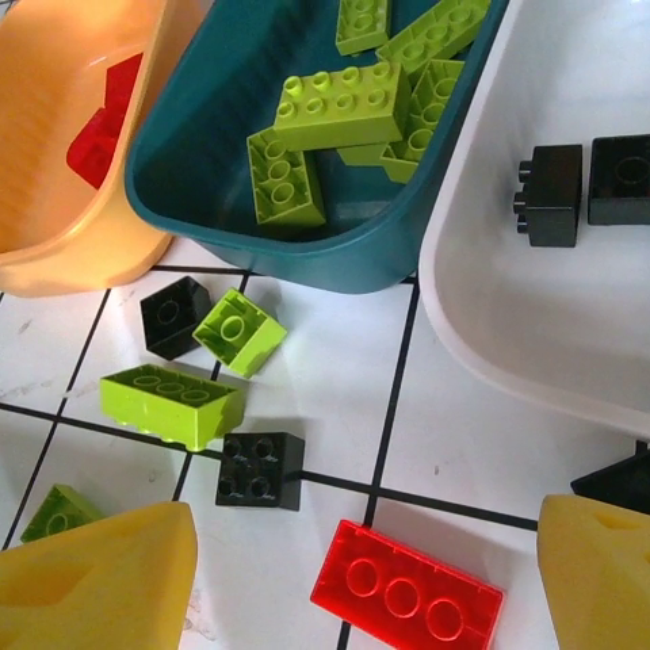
- Hey, can you tell me whether the long green brick @ [354, 107] is closer to the camera or farther from it than the rounded orange plastic tub @ [14, 222]?
= closer
- In the robot's view, is the long green brick @ [354, 107] narrower than 2 cm? Yes or no?
= No.
- if the fingers only open to 2 cm, is the small lime brick @ [239, 332] too wide for them? Yes or no?
= Yes.
- Quick one: in the image, is the dark teal tub @ [187, 169] right of the long green brick @ [354, 107] or left of it?
= left
